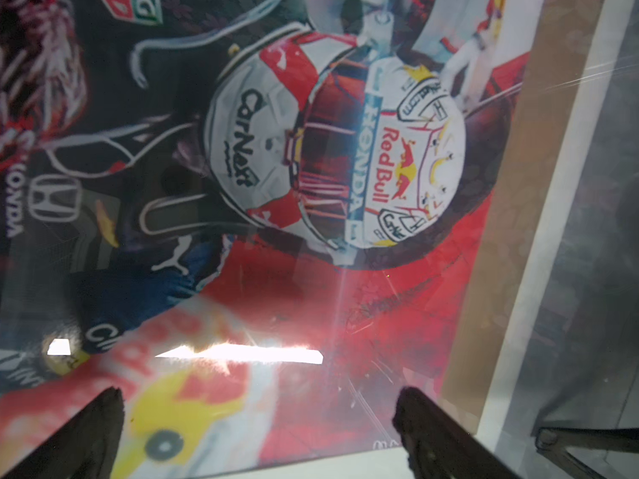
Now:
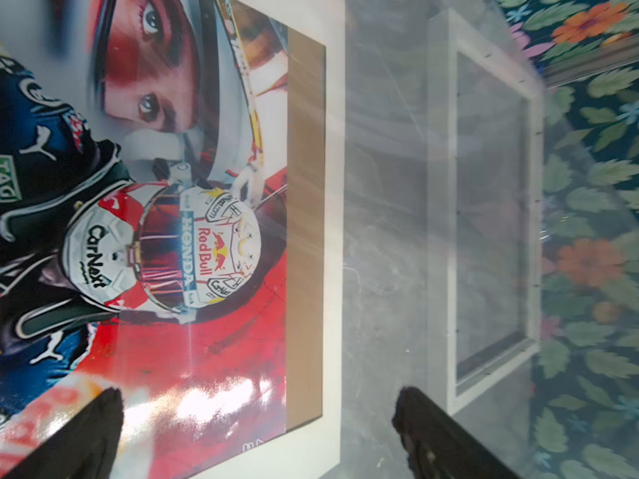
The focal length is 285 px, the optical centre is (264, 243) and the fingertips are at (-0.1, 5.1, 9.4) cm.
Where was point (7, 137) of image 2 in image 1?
out of view
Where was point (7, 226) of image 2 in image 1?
[141, 63]
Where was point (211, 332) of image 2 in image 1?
[370, 286]
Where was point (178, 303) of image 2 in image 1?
[336, 234]
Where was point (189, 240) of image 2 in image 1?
[368, 143]
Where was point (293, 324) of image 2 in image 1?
[472, 303]
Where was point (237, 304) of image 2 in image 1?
[410, 256]
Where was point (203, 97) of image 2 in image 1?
out of view
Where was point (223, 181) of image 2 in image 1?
[434, 56]
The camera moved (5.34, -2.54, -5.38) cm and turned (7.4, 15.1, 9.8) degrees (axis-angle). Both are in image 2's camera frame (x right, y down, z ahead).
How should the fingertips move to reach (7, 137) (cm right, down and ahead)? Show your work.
Same point in image 1: out of view, so can't triangulate
Depth ≈ 13.5 cm
Right of the camera ≈ -12.2 cm
Down from the camera ≈ -4.8 cm
From the fingertips = (right, down, depth) − fingertips = (-12.2, -4.8, 13.5) − (-0.1, 5.1, 9.4) = (-12.1, -9.9, 4.1) cm
Is that point where the fingertips would close? no
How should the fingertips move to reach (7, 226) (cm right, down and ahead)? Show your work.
Same point in image 1: (141, 63)
Lens distortion: small
Without the rotation = (141, 63) rotated by (-7.4, -15.1, -9.8) degrees = (21, 116)
Disparity in y = 116 − 226 = -110 px
Pixels from centre = 116 − 243 = -127 px
Depth = (focal length × move down − pixels from centre × move ahead) ÷ disparity = (285 × (-2.54) − (-127) × (-5.38)) ÷ (-110) = (-723.9 − 683.26) ÷ (-110) = -1407.16 ÷ (-110) = 12.8 cm
Right of the camera = (x − centre x) × depth ÷ focal length = (7 − 264) × 12.8 ÷ 285 = -11.5 cm
Down from the camera = (y − centre y) × depth ÷ focal length = (226 − 243) × 12.8 ÷ 285 = -0.8 cm
From the fingertips = (right, down, depth) − fingertips = (-11.5, -0.8, 12.8) − (-0.1, 5.1, 9.4) = (-11.4, -5.9, 3.4) cm
Is that point where the fingertips would close? no
